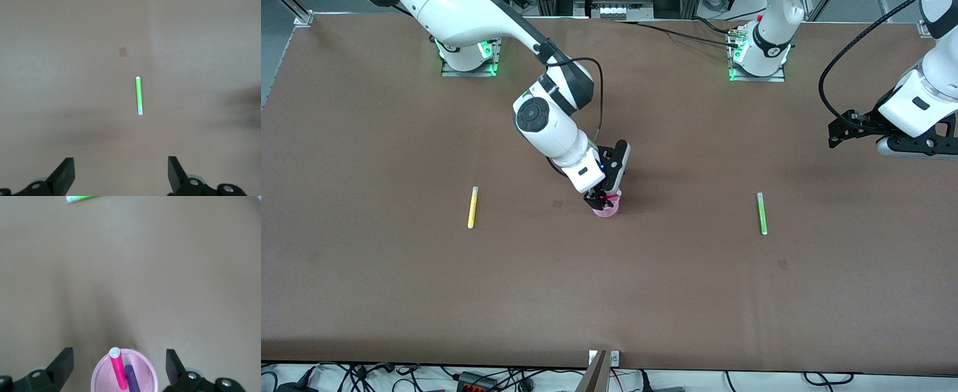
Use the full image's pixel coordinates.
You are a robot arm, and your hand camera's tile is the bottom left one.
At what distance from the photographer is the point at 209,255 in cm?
37.6

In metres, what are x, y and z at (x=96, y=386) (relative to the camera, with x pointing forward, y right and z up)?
(0.220, -0.049, -0.128)

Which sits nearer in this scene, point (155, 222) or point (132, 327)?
point (132, 327)

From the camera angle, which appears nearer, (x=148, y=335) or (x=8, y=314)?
(x=148, y=335)

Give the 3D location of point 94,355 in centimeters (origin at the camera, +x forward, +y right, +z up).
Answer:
(31.3, -7.5, -12.2)

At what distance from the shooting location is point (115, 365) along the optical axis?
197mm

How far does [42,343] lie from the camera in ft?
1.064

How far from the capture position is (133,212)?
0.427m

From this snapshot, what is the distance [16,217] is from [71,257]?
0.215 meters

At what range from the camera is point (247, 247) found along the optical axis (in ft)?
1.241

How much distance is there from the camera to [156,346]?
1.034 ft

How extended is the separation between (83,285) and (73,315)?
0.073m

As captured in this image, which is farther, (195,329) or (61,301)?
(61,301)

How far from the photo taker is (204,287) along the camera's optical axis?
350 mm

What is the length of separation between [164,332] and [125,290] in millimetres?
124

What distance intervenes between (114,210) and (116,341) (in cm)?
34.7

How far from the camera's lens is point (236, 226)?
39.9 cm
